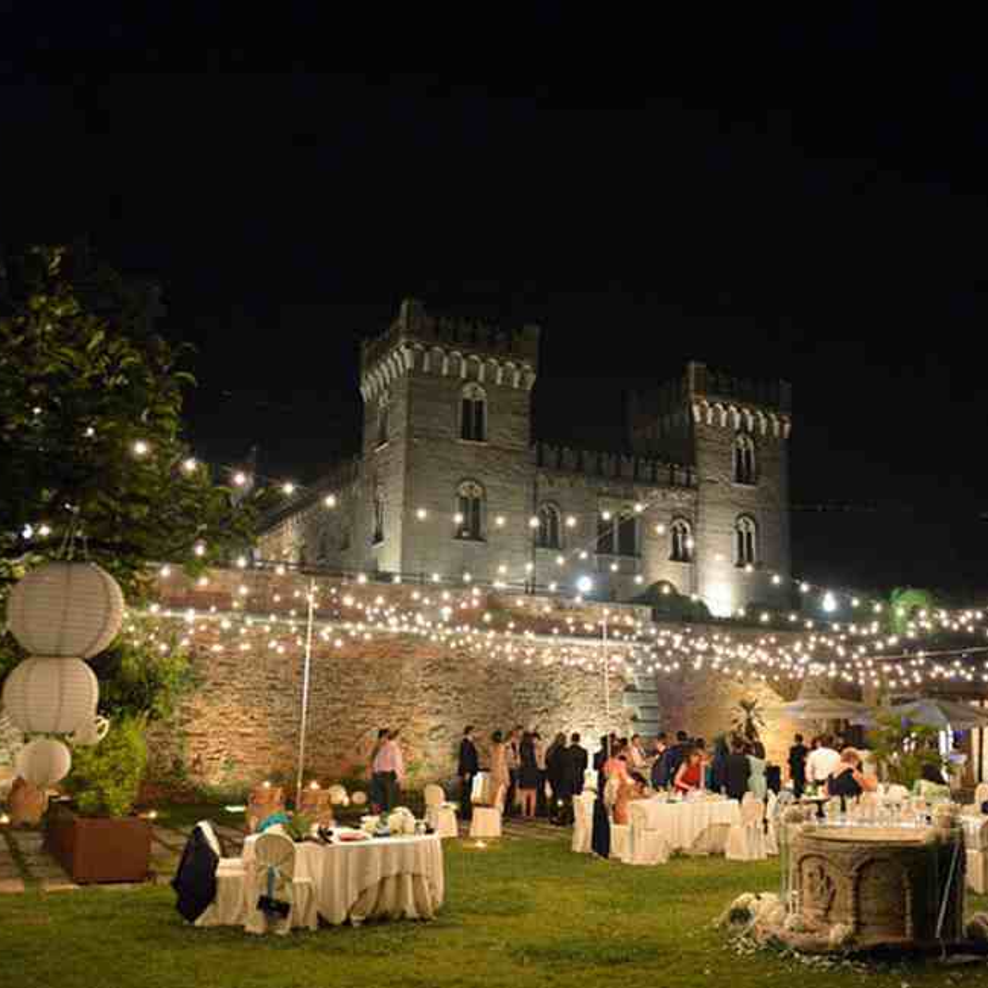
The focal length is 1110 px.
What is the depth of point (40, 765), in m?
5.527
